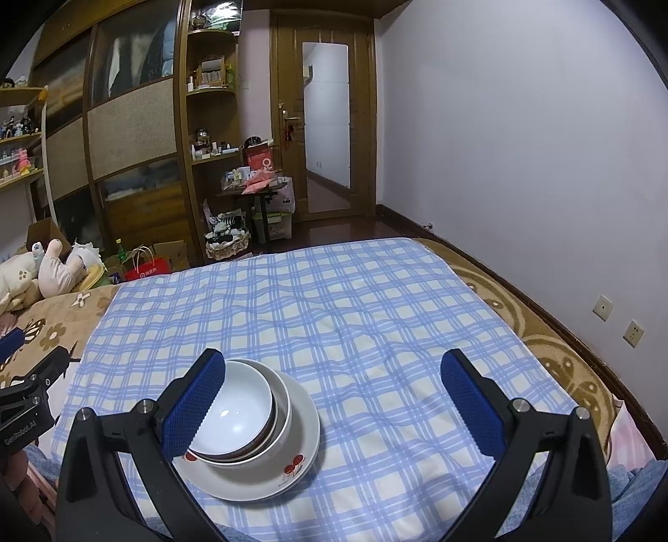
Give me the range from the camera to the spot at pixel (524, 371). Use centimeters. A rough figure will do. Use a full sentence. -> In camera coordinates, the spot at pixel (524, 371) has a depth of 30 centimetres.
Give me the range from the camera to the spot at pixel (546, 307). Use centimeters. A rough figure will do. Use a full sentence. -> In camera coordinates, the spot at pixel (546, 307) has a depth of 93 centimetres.
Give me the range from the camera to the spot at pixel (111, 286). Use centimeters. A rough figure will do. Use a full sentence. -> In camera coordinates, the spot at pixel (111, 286) has a depth of 57 centimetres.
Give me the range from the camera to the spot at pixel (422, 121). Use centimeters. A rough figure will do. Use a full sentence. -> In camera coordinates, the spot at pixel (422, 121) has a depth of 153 centimetres.
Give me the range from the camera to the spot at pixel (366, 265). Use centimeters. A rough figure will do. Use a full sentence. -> In camera coordinates, the spot at pixel (366, 265) has a depth of 60 centimetres.
